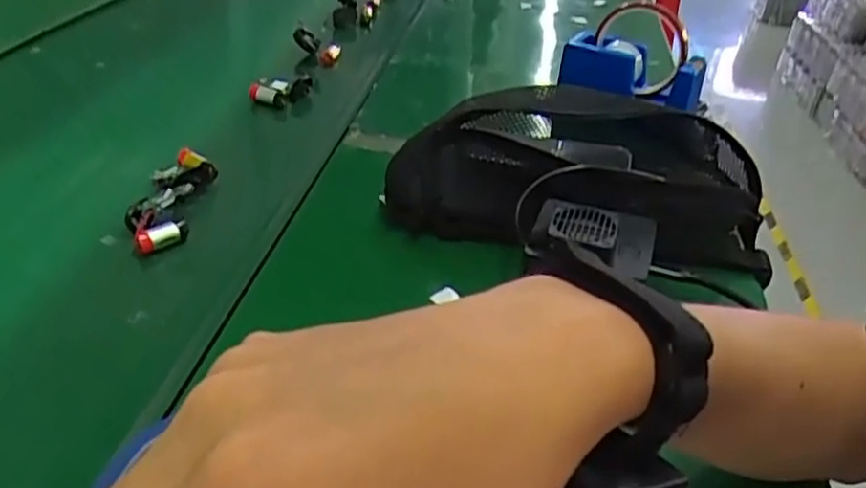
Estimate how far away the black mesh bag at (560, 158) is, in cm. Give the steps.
Edges: (387, 168), (761, 221)
True size ≈ 29.5 cm
Apparent size = √((761 − 387)² + (221 − 168)²) = 378 px
Focal length ≈ 690 px
Depth = focal length × true size / apparent size = 690 × 29.5 / 378 = 53.8 cm
